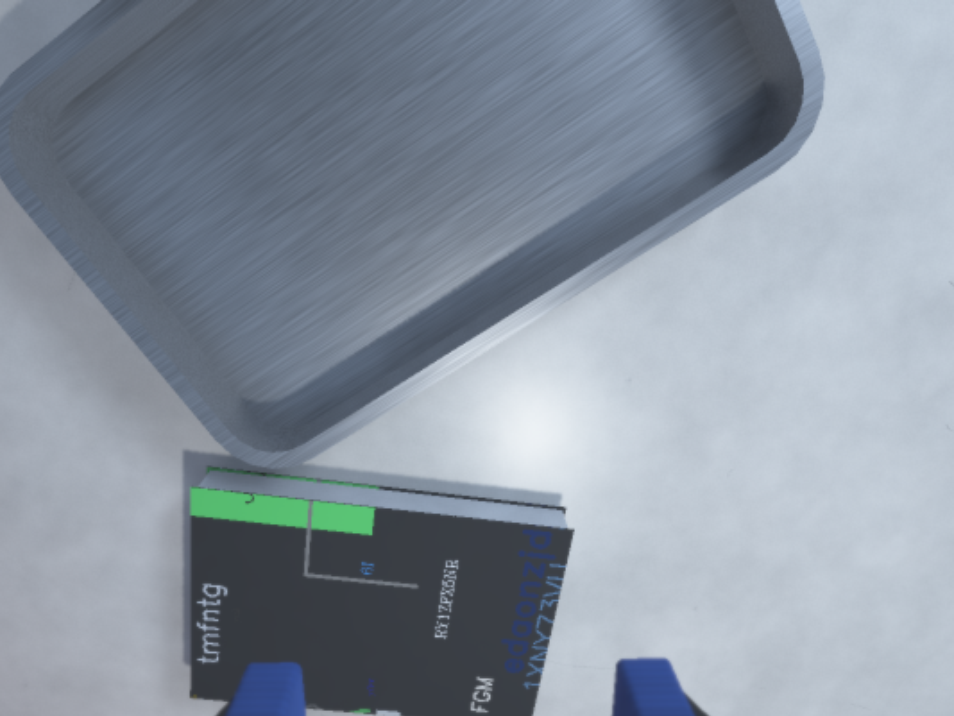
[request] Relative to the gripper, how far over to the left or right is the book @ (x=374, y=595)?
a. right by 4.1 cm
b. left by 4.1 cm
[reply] b
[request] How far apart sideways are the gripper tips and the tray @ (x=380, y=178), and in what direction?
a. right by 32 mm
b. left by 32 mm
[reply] b
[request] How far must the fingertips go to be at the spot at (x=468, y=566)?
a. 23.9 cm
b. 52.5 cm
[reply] a
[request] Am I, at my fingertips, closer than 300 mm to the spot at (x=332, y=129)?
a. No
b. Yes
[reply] b
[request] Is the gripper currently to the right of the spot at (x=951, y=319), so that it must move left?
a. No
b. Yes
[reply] a
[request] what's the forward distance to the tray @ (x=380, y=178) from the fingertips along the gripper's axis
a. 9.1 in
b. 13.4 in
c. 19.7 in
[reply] a
